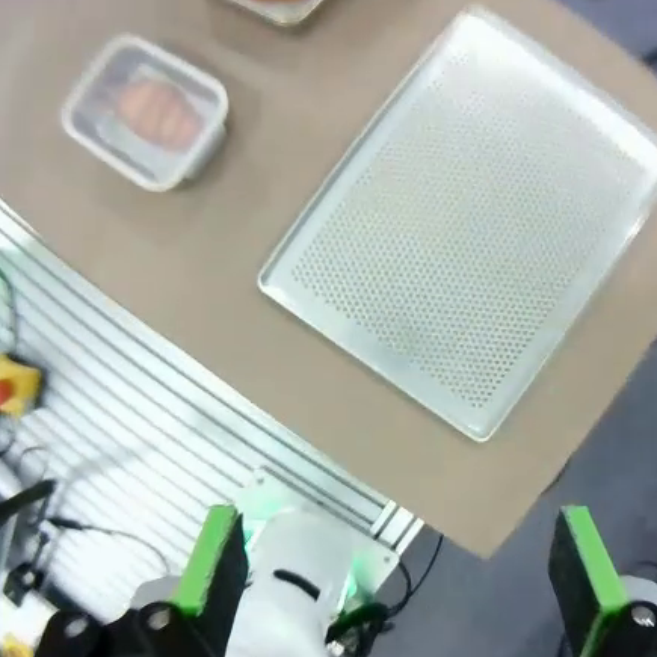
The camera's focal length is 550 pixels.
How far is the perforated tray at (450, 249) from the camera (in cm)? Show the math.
Physical size ~ 30.8 cm
Edges: (360, 138), (585, 303)
Apparent size = sqrt((585 - 360)**2 + (303 - 138)**2) = 279 px
Distance = focal length * physical size / apparent size = 550 * 30.8 / 279 = 60.7 cm
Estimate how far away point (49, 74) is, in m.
0.550
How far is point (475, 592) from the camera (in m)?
1.557
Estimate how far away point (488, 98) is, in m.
0.558
